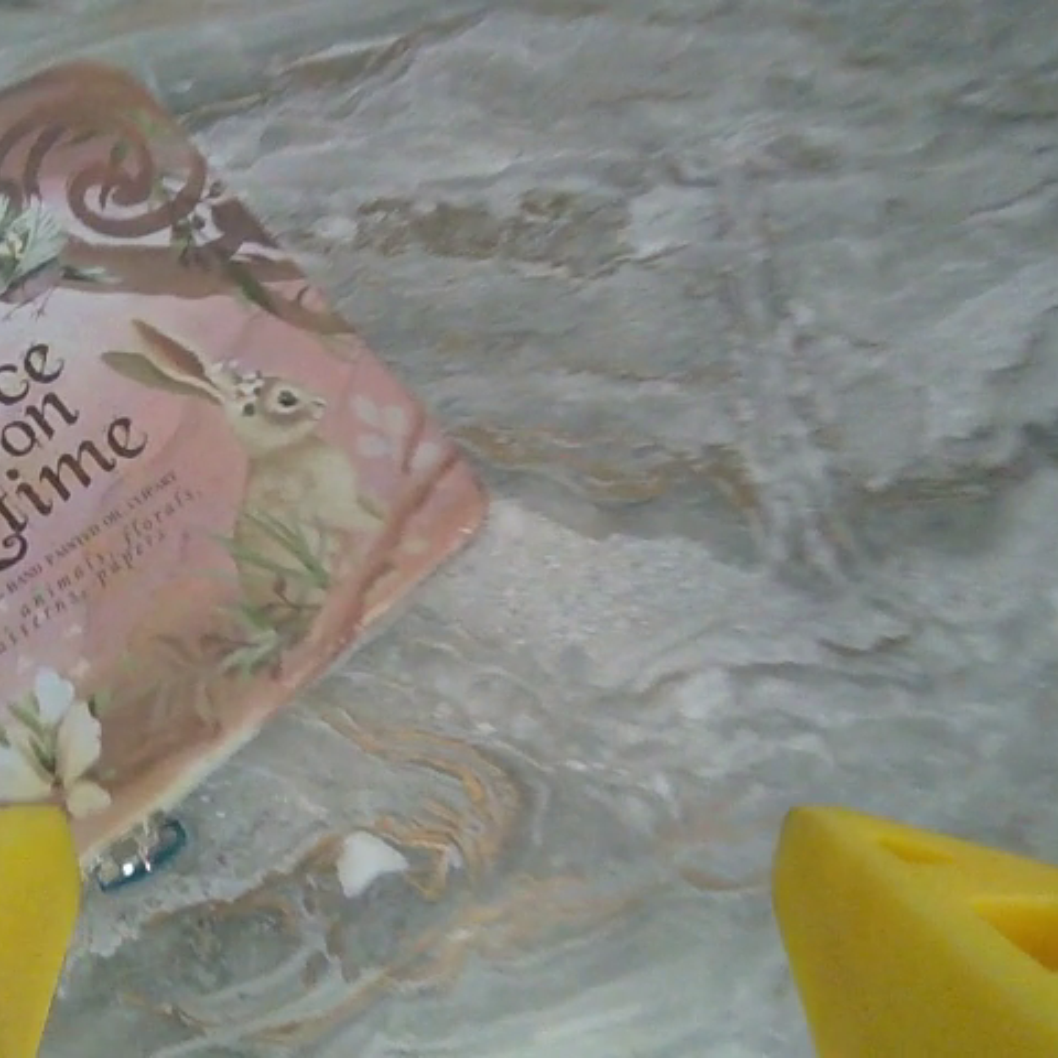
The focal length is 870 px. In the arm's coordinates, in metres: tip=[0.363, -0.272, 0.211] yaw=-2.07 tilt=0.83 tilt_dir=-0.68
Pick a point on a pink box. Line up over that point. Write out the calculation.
Pink box: at (27, 441)
Going straight down, the gripper lands at: (305, 861)
Error right in the picture ~ -0.077 m
Error up in the picture ~ 0.093 m
Picture right, in the arm's axes = (cos(yaw), sin(yaw)) = (cos(-2.07), sin(-2.07)) = (-0.479, -0.878)
Picture up, in the arm's axes = (-sin(yaw), cos(yaw)) = (0.878, -0.479)
Move = error right * picture right + error up * picture up = -0.077 * (-0.479, -0.878) + 0.093 * (0.878, -0.479) = (0.119, 0.023) m
New position = tip + move = (0.363, -0.272) + (0.119, 0.023) = (0.482, -0.249) m
Distance to move = sqrt(0.119**2 + 0.023**2) = 0.121 m
Lined up before the move (within 0.02 m)? 0.121 >= 0.02, so no
